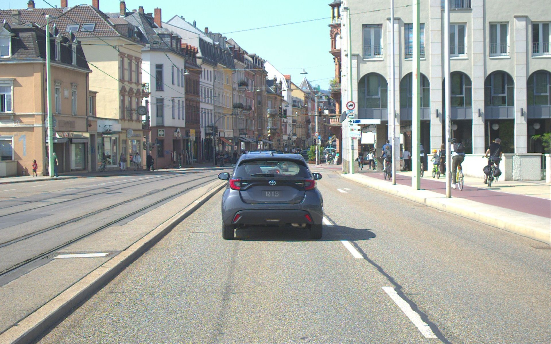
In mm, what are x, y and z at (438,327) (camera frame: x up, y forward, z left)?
(-1379, 8596, -1439)

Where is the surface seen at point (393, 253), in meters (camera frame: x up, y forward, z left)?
(-1.27, 14.67, -1.78)

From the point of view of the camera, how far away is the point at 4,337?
24.8 feet

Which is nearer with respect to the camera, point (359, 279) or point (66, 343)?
point (66, 343)

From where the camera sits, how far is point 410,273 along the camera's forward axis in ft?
40.4

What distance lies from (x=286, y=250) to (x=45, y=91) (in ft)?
187

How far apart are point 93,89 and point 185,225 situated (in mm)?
61154

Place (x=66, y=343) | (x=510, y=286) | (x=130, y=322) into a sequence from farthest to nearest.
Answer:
(x=510, y=286) → (x=130, y=322) → (x=66, y=343)

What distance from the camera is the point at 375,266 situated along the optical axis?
12.9m

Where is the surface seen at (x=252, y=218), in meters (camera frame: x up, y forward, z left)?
(-0.82, 16.27, 0.35)

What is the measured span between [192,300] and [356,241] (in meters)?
7.00

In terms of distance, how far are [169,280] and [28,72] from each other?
60.7 m

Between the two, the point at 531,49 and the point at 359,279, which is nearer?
the point at 359,279

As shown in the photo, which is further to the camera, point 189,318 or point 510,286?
point 510,286

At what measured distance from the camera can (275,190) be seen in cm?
1633

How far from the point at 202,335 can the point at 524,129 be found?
61.1 metres

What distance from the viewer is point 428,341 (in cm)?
802

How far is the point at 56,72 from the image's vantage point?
65.3 meters

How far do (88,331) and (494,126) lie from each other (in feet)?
199

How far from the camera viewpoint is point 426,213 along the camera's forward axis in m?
24.4

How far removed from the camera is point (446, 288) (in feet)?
36.1

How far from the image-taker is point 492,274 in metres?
12.2

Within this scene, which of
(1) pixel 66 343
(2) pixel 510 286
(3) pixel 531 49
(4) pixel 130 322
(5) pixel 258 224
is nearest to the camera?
(1) pixel 66 343
